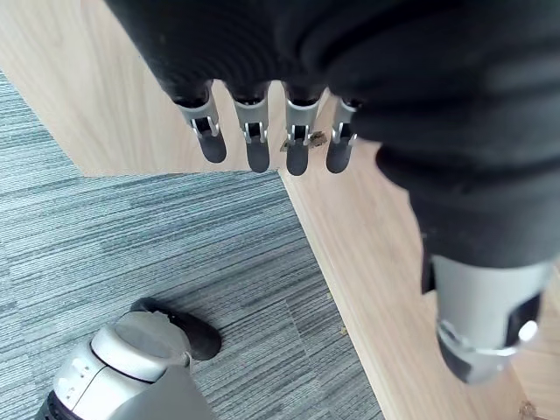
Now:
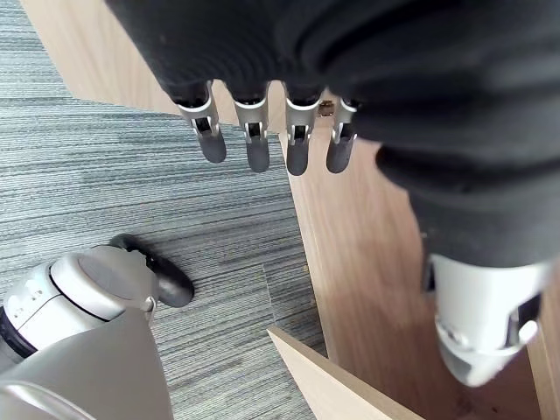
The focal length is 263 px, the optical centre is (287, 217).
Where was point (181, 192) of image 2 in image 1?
[195, 243]
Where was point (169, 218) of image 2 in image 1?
[187, 270]
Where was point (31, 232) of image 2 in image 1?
[60, 309]
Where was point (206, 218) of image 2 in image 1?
[221, 264]
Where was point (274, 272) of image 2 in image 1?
[297, 306]
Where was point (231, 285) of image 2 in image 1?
[257, 327]
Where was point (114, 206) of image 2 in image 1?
[134, 270]
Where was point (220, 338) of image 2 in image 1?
[254, 386]
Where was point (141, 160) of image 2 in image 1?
[153, 220]
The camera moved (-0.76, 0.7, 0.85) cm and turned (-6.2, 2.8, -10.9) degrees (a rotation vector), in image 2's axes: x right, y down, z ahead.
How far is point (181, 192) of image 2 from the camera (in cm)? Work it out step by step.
Same point in image 1: (195, 243)
Lens distortion: small
Without the rotation = (195, 243) rotated by (6.2, -2.8, 10.9) degrees = (180, 195)
Parallax in y = 195 - 192 = 3 px, too small to triangulate
Depth by eye ≈ 58.4 cm
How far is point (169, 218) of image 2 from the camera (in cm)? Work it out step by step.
Same point in image 1: (187, 270)
Lens distortion: small
Without the rotation = (187, 270) rotated by (6.2, -2.8, 10.9) degrees = (168, 221)
Parallax in y = 221 - 218 = 3 px, too small to triangulate
Depth by eye ≈ 56.9 cm
